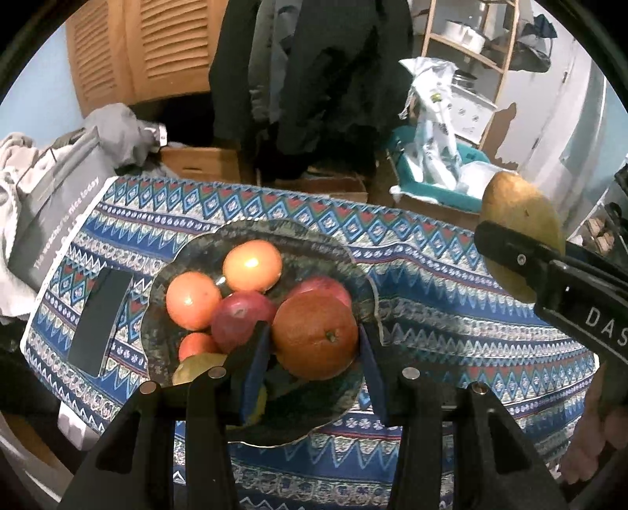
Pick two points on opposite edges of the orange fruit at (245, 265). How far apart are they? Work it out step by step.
Real size ≈ 6.3 cm
Edges: (223, 264), (282, 267)
Size in pixels = √((282 − 223)² + (267 − 264)²) = 59 px
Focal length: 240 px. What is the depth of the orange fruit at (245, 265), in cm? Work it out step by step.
Distance from the camera = focal length × real size ÷ size in pixels = 240 × 6.3 ÷ 59 = 25.6 cm
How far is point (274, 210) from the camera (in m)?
0.338
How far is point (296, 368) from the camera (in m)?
0.105
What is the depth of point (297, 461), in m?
0.173
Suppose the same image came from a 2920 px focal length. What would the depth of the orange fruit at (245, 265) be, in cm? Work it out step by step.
Distance from the camera = focal length × real size ÷ size in pixels = 2920 × 6.3 ÷ 59 = 311.8 cm
